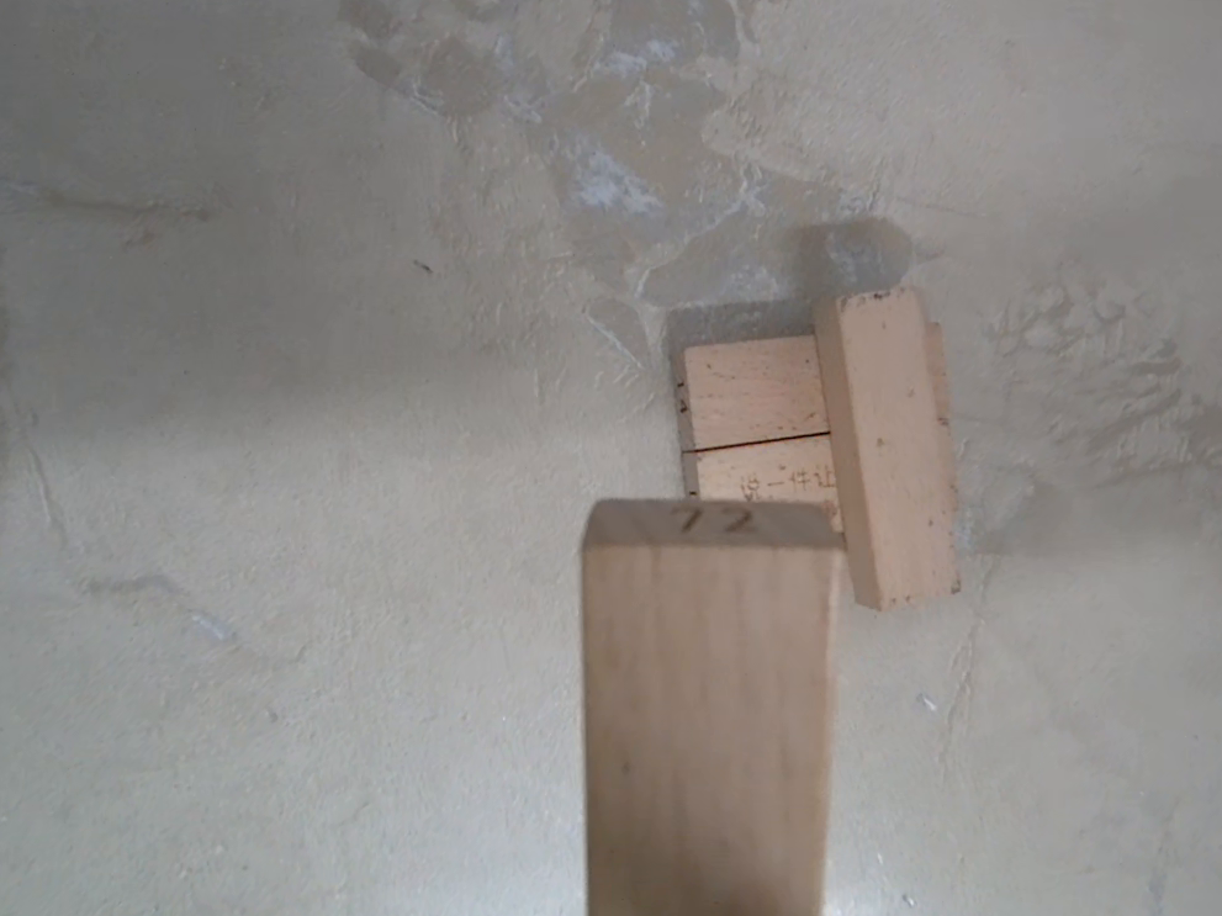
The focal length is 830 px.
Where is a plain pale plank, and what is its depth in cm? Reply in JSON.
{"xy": [713, 583], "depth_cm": 7.7}
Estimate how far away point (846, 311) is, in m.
0.207
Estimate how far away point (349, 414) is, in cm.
20.1
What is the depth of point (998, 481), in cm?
25.3
